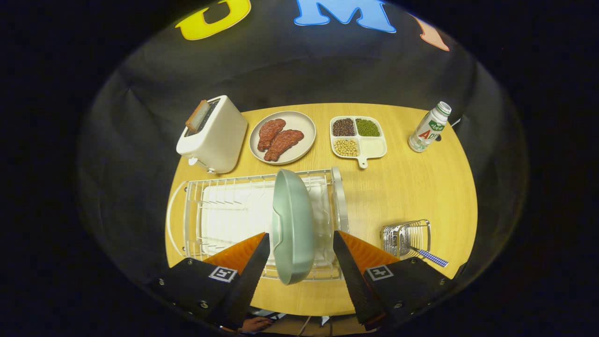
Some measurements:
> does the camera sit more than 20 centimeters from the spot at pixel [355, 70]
Yes
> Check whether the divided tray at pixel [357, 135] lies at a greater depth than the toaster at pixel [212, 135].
Yes
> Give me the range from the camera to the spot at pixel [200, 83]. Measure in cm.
39.9 centimeters
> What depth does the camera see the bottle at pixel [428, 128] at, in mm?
271 millimeters
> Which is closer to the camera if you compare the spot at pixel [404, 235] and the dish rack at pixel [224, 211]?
The spot at pixel [404, 235]
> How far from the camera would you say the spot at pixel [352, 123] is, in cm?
42.7 centimeters
